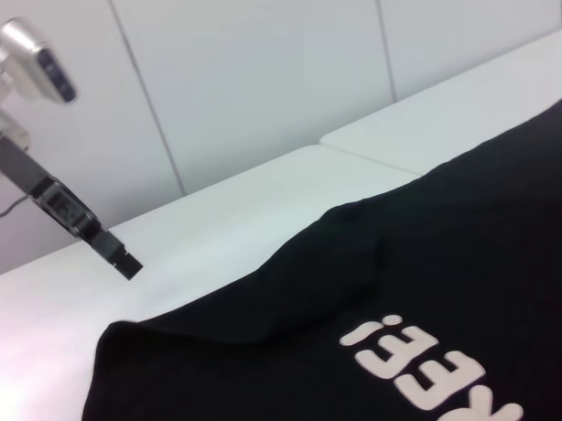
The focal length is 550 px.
- viewer distance to the white panelled wall at <260, 70>: 853 millimeters
- viewer distance to the spot at <101, 168>: 804 millimeters
- viewer distance to the spot at <342, 281>: 495 millimeters
- viewer distance to the spot at <146, 392>: 425 millimeters
- viewer distance to the spot at <156, 362>: 454 millimeters
